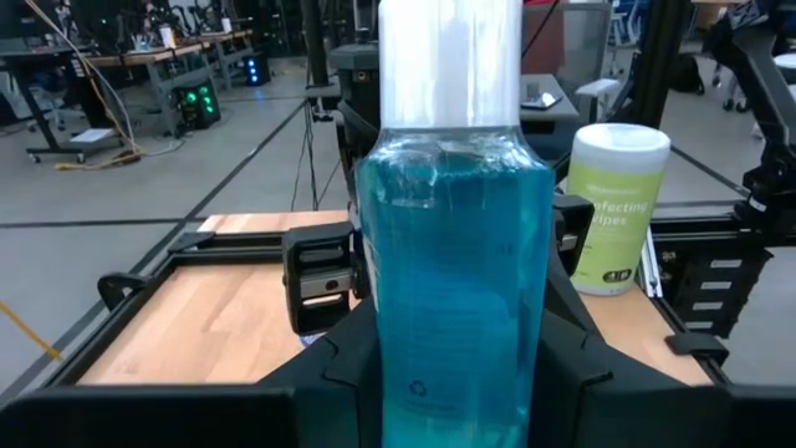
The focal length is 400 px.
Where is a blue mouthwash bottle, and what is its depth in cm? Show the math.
Position in the image: (454, 181)
Opposite edges: (362, 224), (550, 224)
Size in pixels = 550 - 362 = 188 px
True size ~ 3.3 cm
Depth = focal length * true size / size in pixels = 400 * 3.3 / 188 = 7.0 cm
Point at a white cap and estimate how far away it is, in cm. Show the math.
Position in the image: (449, 39)
Opposite edges: (379, 64), (519, 64)
Size in pixels = 519 - 379 = 140 px
True size ~ 2.6 cm
Depth = focal length * true size / size in pixels = 400 * 2.6 / 140 = 7.4 cm
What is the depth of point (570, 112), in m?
1.10
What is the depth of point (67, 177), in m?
3.49
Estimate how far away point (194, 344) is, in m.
0.52
